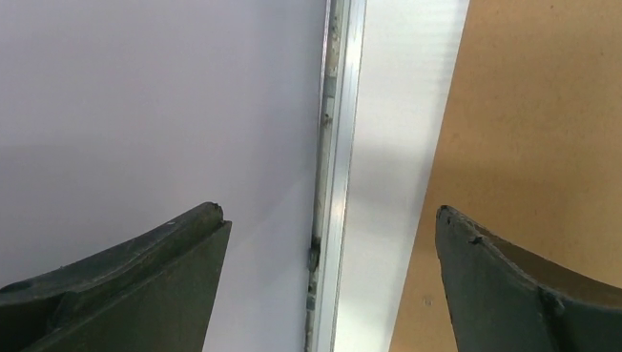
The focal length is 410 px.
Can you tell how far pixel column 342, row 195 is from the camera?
Approximately 20.8 centimetres.
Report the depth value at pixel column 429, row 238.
It's about 17.8 centimetres away.
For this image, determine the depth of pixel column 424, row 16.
The camera is 16.3 centimetres from pixel column 424, row 16.
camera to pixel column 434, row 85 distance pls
16.6 centimetres.
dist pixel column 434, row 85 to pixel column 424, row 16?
About 2.8 centimetres apart.
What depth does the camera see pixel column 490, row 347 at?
The camera is 9.0 centimetres from pixel column 490, row 347.
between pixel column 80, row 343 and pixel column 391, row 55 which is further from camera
Pixel column 391, row 55 sits farther back.
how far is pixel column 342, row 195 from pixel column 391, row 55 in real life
About 7.3 centimetres, straight-line.
